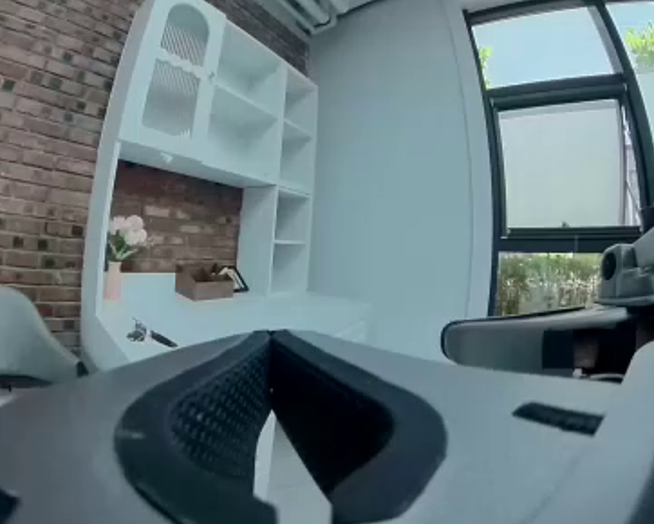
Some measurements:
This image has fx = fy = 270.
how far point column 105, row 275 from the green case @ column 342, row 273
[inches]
I'd need a view that shows the green case, and this one doesn't.
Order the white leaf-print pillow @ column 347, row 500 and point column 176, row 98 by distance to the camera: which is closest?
There isn't a white leaf-print pillow in this view.
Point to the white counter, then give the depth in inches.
column 257, row 311, 38.4in
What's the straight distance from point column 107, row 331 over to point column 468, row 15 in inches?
My estimate is 99.0in.
